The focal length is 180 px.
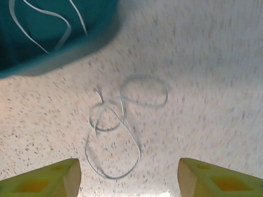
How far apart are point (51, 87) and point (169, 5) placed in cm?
16.5

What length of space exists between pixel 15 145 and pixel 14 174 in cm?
3.6

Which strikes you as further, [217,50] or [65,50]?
[217,50]

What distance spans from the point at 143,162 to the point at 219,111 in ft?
0.32

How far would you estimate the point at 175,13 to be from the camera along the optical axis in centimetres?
20.1

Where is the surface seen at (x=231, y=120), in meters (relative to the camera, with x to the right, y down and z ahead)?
(0.105, 0.023, 0.192)

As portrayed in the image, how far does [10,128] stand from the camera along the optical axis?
21.5 cm

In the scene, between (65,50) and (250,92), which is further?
(250,92)

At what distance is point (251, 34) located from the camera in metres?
0.19

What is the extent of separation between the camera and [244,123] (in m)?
0.19

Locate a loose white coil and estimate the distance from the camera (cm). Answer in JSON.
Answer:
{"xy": [117, 135], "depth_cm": 20.3}

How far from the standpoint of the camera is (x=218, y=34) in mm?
196

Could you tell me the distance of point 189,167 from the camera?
78mm

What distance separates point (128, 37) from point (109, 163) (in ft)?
0.48

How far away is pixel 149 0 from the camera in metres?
0.20

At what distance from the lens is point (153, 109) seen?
200 millimetres

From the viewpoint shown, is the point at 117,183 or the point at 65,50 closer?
the point at 65,50

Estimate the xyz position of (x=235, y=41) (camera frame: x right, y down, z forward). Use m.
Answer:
(0.110, -0.060, 0.194)
